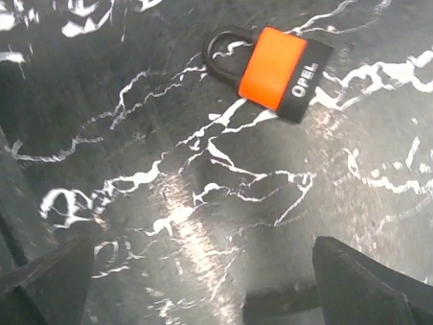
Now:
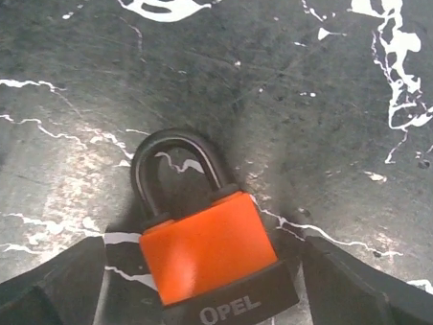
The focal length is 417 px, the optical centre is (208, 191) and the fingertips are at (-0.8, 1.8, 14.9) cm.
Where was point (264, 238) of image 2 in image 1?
[292, 36]
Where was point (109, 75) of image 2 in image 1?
[162, 43]
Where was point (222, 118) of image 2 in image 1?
[226, 11]
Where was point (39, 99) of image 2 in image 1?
[142, 84]
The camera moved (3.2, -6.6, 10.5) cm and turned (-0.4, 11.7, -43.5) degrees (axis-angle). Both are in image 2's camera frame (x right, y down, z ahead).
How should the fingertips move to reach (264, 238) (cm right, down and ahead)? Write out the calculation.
Same point in image 1: (292, 36)
Lens distortion: small
Without the rotation = (292, 36) rotated by (0.4, -11.7, 43.5) degrees = (294, 106)
Parallax in y = 106 − 238 = -132 px
Pixels from centre = 106 − 191 = -85 px
Depth = (focal length × move down − pixels from centre × move ahead) / parallax = (417 × (-6.6) − (-85) × 10.5) / (-132) = (-2752.2 − (-892.5)) / (-132) = -1859.7 / (-132) = 14.1 cm
Right of the camera = (x − centre x) × depth / focal length = (264 − 208) × 14.1 / 417 = 1.9 cm
Down from the camera = (y − centre y) × depth / focal length = (238 − 191) × 14.1 / 417 = 1.6 cm
Offset = (right, down, depth) − fingertips = (1.9, 1.6, 14.1) − (-0.8, 1.8, 14.9) = (2.7, -0.2, -0.8) cm
Between the fingers? maybe
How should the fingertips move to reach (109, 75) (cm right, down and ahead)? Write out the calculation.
Same point in image 1: (162, 43)
Lens distortion: small
Without the rotation = (162, 43) rotated by (0.4, -11.7, 43.5) degrees = (201, 16)
Parallax in x = 201 − 109 = 92 px
Pixels from centre = 201 − 208 = -7 px
Depth = (focal length × move right − pixels from centre × move ahead) / parallax = (417 × 3.2 − (-7) × 10.5) / 92 = (1334.4 − (-73.5)) / 92 = 1407.9 / 92 = 15.3 cm
Right of the camera = (x − centre x) × depth / focal length = (109 − 208) × 15.3 / 417 = -3.6 cm
Down from the camera = (y − centre y) × depth / focal length = (75 − 191) × 15.3 / 417 = -4.3 cm
Offset = (right, down, depth) − fingertips = (-3.6, -4.3, 15.3) − (-0.8, 1.8, 14.9) = (-2.8, -6.1, 0.4) cm
Between the fingers? no
